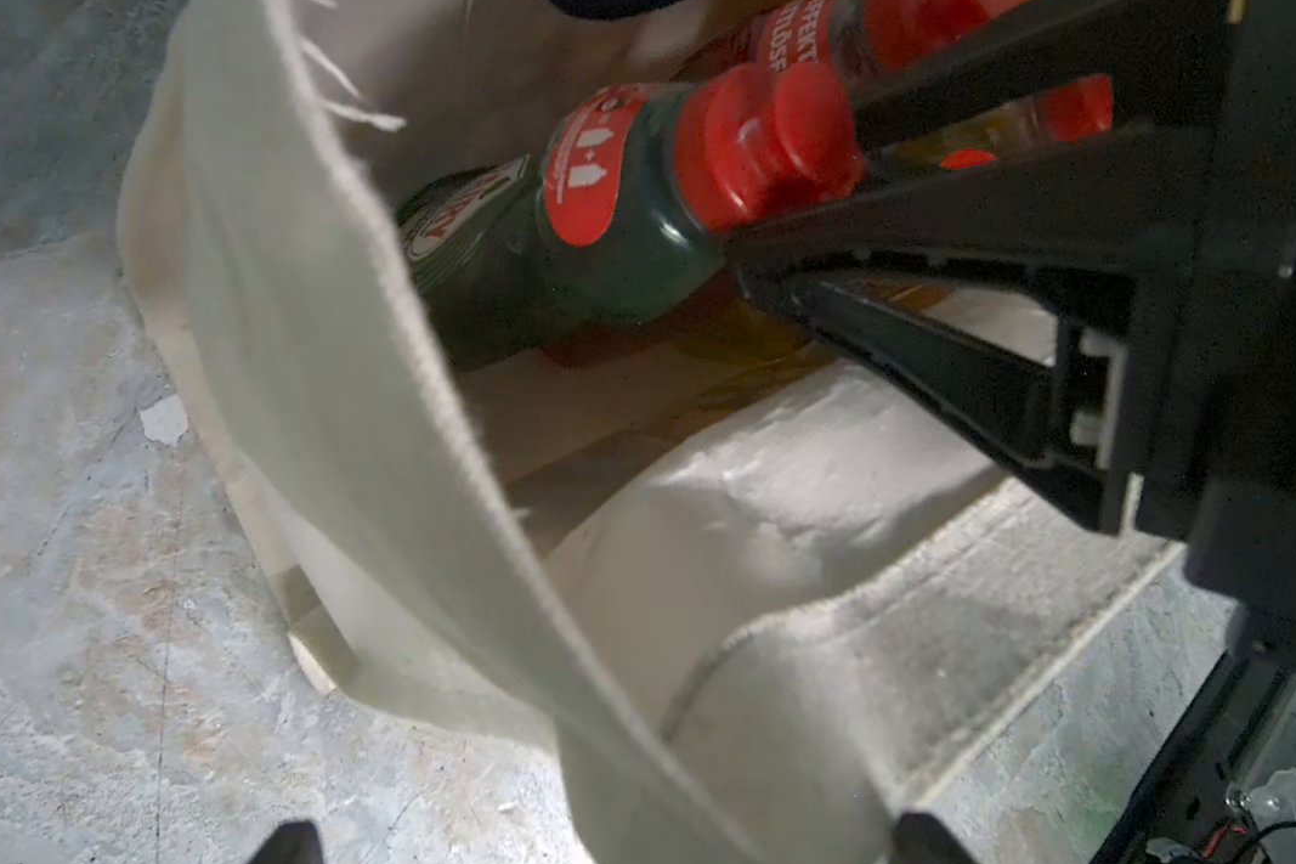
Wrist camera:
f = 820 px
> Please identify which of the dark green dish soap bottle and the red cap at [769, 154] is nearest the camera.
the red cap
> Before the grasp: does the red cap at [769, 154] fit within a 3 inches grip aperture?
yes
